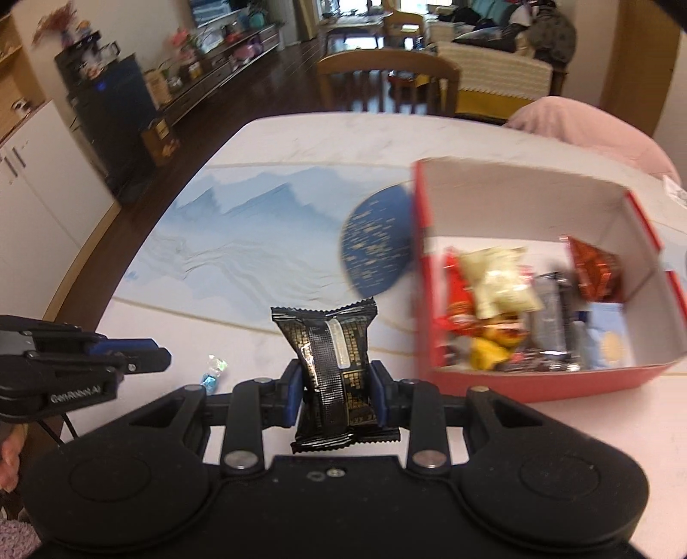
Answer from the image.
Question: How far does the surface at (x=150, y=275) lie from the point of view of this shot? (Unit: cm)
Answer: about 39.7 centimeters

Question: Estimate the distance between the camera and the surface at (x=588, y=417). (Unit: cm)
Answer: about 23.1 centimeters

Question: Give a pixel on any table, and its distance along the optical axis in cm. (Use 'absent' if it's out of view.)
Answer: (x=301, y=138), 53.7 centimeters

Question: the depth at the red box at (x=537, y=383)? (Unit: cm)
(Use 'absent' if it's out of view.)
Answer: about 18.4 centimeters

